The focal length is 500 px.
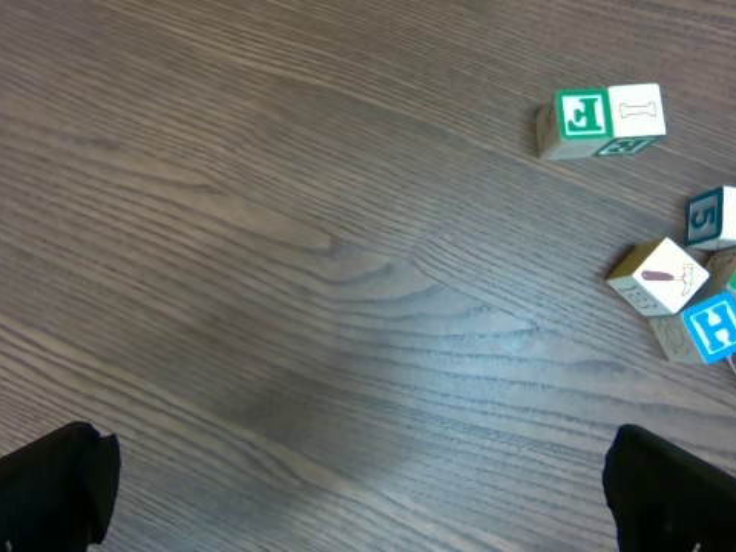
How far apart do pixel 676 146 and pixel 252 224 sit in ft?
0.88

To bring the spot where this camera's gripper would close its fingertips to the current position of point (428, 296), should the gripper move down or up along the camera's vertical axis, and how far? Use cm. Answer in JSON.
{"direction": "up", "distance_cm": 2.2}

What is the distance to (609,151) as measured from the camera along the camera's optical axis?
305 millimetres

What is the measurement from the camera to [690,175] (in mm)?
315

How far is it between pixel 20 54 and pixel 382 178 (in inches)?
9.85

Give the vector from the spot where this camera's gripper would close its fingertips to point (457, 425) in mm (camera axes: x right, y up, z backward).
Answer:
(57, -52, -194)

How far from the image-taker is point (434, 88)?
1.040ft

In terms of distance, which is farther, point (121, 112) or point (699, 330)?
point (121, 112)

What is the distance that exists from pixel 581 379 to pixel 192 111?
0.29 m

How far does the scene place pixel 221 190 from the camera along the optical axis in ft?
0.99

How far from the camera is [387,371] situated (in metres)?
0.29

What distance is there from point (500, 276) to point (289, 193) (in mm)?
137

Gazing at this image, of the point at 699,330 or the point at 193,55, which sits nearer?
the point at 699,330

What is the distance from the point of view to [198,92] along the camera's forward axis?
0.31 metres

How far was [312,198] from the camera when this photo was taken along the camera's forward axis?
304 mm

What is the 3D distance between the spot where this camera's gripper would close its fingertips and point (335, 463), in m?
0.20

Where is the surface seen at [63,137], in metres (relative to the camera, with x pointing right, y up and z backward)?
(-0.193, 0.088, -0.304)

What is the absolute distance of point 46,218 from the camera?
297mm

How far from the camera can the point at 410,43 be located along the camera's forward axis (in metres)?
0.32

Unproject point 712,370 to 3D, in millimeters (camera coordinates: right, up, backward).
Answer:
(201, -55, -298)

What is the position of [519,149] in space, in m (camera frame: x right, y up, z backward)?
(0.093, 0.078, -0.313)

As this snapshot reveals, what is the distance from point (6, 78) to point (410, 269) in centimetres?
28.7

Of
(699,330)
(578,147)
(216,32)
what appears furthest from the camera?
(216,32)

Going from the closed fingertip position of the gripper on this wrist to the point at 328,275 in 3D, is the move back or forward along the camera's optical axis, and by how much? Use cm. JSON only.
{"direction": "forward", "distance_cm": 20.3}

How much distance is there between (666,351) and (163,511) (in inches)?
11.93

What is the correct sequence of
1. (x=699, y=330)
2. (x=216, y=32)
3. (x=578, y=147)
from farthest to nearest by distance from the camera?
(x=216, y=32), (x=578, y=147), (x=699, y=330)
